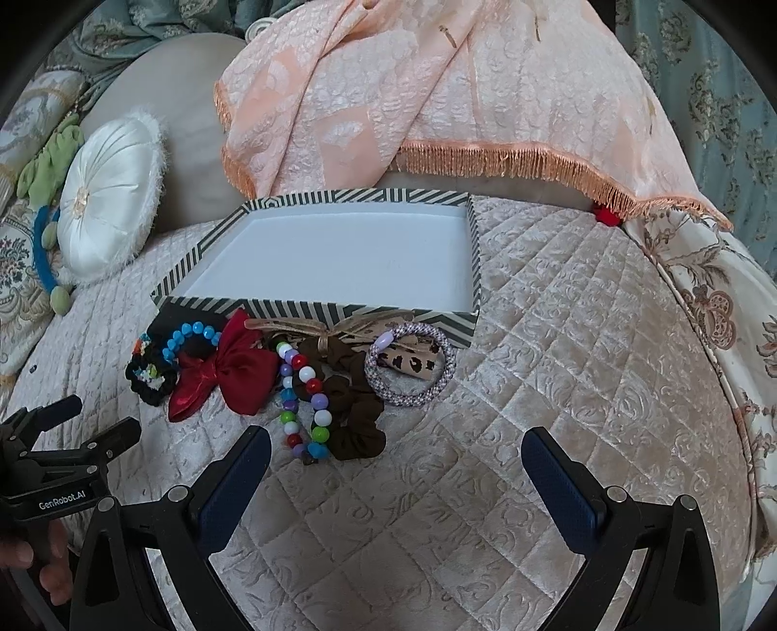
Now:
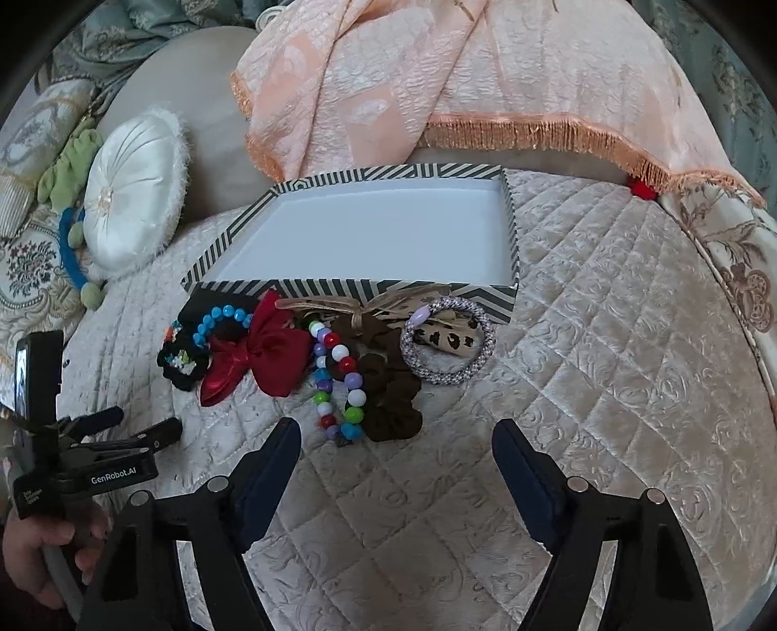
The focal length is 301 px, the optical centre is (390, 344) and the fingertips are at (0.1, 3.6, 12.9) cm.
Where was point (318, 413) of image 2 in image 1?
[285, 432]
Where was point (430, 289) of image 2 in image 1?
[394, 314]
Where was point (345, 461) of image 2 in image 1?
[311, 478]
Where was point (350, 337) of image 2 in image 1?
[316, 359]
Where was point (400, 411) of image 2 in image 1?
[364, 432]
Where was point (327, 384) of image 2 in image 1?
[293, 404]
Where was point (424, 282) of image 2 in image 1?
[388, 308]
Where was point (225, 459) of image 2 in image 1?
[193, 475]
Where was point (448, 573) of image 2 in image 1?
[417, 585]
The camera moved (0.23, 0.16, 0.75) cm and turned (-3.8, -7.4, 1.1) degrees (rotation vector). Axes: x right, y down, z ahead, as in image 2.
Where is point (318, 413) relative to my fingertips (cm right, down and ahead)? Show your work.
Same point in image 1: (285, 432)
Lens distortion: too large to triangulate
Depth by eye ~ 18.1 cm
Right of the camera ~ -4.5 cm
Down from the camera ~ 4.3 cm
From the fingertips = (right, down, depth) - fingertips = (-4.5, 4.3, 18.1) - (0.1, 3.6, 12.9) = (-4.6, 0.7, 5.2) cm
Would the fingertips close on that exact spot? no
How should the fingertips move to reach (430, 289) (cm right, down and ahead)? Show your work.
Same point in image 1: (394, 314)
Lens distortion: small
Without the rotation = (394, 314) rotated by (3.8, 7.4, -1.1) degrees = (433, 293)
Shift in y = 293 - 289 = 4 px, too small to triangulate
Depth by eye ~ 18.5 cm
Right of the camera = (x - centre x) * depth / focal length = (430 - 390) * 18.5 / 301 = 2.5 cm
Down from the camera = (y - centre y) * depth / focal length = (289 - 344) * 18.5 / 301 = -3.4 cm
From the fingertips = (right, down, depth) - fingertips = (2.5, -3.4, 18.5) - (0.1, 3.6, 12.9) = (2.4, -7.0, 5.6) cm
Would the fingertips close on that exact spot? no
